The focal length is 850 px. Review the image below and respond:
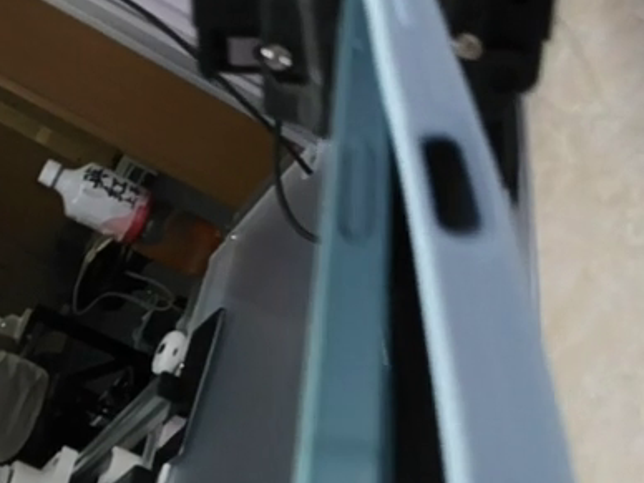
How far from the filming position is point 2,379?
2.631 m

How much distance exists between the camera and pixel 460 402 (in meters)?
0.074

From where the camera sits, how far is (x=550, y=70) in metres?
0.510

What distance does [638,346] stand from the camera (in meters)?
0.335

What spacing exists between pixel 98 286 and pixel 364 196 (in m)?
3.263

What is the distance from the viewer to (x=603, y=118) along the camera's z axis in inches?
17.10

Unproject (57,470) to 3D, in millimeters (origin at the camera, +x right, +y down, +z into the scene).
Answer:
(-337, 293, 1034)

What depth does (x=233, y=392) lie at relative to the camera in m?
0.728

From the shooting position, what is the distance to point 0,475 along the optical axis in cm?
100.3

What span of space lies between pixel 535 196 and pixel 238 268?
49.0 centimetres

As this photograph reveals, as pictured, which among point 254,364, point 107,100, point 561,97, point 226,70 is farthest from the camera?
point 107,100

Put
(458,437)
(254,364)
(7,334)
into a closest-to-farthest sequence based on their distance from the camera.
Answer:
(458,437) < (254,364) < (7,334)

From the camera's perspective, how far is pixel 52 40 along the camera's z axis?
1.584m

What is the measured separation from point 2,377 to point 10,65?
1381 millimetres

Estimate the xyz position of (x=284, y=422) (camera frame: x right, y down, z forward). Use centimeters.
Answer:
(-2.7, 13.1, 60.4)

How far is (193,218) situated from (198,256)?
0.048 m

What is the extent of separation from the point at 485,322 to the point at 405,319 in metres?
0.015

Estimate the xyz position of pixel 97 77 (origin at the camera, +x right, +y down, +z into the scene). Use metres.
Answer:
(-0.445, -0.325, 1.626)

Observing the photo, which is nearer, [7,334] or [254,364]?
[254,364]

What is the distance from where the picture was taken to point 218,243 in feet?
3.425

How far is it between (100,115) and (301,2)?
1.572 metres

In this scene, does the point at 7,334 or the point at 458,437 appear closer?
the point at 458,437

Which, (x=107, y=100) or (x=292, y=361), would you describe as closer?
(x=292, y=361)
